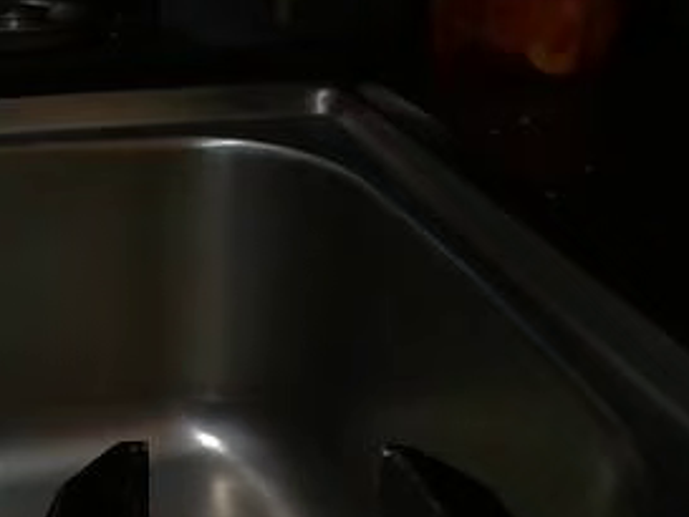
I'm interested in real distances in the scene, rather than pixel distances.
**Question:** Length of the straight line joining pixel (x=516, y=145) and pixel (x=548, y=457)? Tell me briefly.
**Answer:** The 3D distance between pixel (x=516, y=145) and pixel (x=548, y=457) comes to 153 mm.

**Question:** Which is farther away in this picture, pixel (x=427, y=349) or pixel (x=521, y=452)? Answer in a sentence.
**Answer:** In this photo, of pixel (x=427, y=349) and pixel (x=521, y=452), the more distant one is pixel (x=427, y=349).

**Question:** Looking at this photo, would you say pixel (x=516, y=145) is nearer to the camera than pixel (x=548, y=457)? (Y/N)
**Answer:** N

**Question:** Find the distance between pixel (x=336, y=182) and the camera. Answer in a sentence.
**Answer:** From the viewpoint of this photo, pixel (x=336, y=182) is 494 mm away.

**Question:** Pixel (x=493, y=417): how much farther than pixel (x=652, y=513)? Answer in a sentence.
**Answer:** From the viewpoint, pixel (x=493, y=417) is farther than pixel (x=652, y=513) by approximately 86 mm.

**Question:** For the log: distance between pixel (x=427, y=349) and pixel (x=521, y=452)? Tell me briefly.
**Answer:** Going straight from pixel (x=427, y=349) to pixel (x=521, y=452) covers 74 mm.

